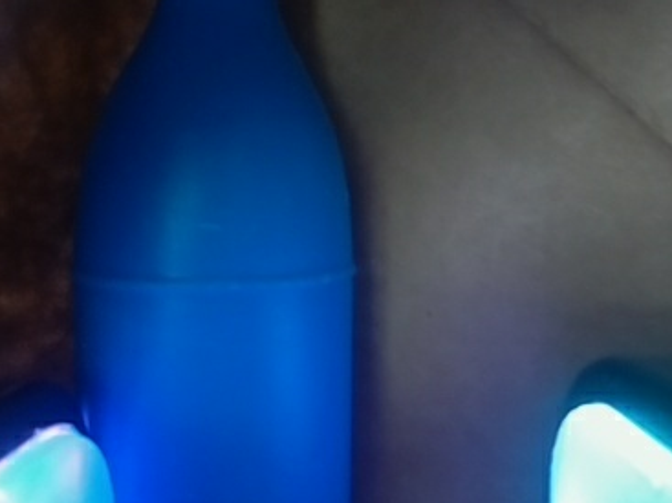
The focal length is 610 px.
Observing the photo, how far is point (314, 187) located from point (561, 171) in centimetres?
2.9

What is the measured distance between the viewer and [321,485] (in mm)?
74

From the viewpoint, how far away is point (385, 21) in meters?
0.078

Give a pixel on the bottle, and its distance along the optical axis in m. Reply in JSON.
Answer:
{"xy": [216, 313], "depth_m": 0.067}

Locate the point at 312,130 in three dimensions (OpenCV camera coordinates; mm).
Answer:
(-3, -14, 71)

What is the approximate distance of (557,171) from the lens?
0.073 metres

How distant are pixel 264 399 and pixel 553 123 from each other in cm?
4.7

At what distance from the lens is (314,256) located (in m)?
0.071

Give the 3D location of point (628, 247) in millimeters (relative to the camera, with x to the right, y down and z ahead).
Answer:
(34, 0, 71)

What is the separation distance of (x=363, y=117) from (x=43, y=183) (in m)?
0.043

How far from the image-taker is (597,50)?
0.229 feet

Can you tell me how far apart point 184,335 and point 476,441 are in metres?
0.039

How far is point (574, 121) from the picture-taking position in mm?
71

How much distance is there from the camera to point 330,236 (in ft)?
0.238

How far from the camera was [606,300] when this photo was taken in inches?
2.83
